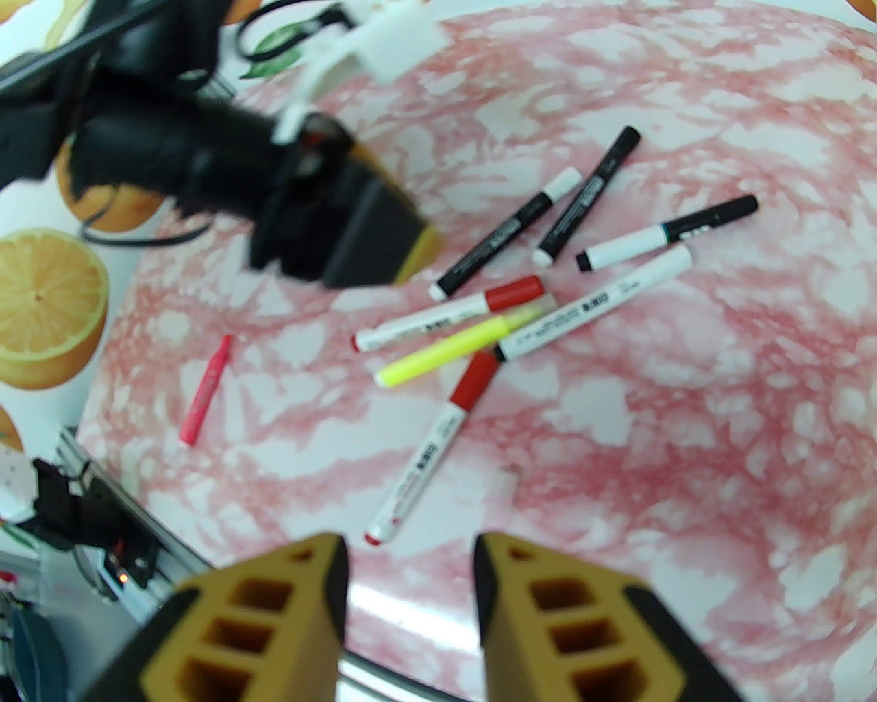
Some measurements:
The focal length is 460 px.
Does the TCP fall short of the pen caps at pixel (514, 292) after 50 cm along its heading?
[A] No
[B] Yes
A
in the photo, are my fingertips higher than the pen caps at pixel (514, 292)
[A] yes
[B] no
B
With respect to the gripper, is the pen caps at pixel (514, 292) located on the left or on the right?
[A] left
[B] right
B
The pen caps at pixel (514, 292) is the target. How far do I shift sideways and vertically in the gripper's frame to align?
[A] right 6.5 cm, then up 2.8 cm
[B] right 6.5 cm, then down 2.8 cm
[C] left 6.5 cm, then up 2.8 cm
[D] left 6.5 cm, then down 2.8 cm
B
